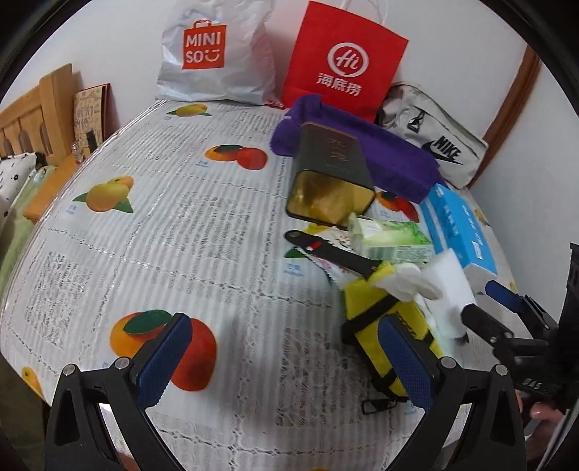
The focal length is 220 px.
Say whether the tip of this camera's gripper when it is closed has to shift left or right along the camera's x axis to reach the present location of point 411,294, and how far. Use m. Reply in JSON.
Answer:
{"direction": "right", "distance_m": 0.082}

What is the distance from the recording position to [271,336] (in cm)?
15.7

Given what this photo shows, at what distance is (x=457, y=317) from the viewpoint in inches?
6.23

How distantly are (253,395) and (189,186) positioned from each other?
8.32 inches

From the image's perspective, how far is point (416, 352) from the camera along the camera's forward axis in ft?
0.234

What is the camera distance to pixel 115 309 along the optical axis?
0.131m

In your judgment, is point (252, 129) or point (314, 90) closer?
point (252, 129)

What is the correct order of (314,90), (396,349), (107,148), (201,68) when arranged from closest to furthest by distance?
1. (396,349)
2. (107,148)
3. (201,68)
4. (314,90)

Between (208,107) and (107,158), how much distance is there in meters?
0.221

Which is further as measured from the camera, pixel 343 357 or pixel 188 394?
pixel 343 357

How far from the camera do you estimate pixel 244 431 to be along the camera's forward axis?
0.111 meters

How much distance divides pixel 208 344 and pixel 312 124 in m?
0.263

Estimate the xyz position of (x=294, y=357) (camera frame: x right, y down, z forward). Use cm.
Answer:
(0.6, 7.8, 15.1)

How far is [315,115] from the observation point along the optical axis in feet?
1.327

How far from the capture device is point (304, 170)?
185 mm

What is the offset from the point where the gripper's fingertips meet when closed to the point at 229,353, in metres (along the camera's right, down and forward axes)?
(-0.040, 0.037, 0.011)

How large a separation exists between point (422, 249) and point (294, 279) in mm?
121

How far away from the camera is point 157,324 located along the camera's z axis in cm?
13.7

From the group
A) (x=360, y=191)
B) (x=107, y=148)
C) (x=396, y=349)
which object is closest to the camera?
(x=396, y=349)

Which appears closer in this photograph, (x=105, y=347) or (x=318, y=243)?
(x=105, y=347)

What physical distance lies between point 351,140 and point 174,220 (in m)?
0.224

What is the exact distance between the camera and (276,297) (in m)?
0.175

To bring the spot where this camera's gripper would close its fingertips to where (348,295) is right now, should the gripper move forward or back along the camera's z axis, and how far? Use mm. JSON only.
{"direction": "forward", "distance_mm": 27}

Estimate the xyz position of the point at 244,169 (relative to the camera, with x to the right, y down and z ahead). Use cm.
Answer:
(-5.1, -10.2, 25.8)

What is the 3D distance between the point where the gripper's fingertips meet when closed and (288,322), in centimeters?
4.1

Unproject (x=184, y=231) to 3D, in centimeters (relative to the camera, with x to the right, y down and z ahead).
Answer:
(-9.3, -1.8, 18.8)

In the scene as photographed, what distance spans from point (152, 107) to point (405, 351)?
0.519 meters
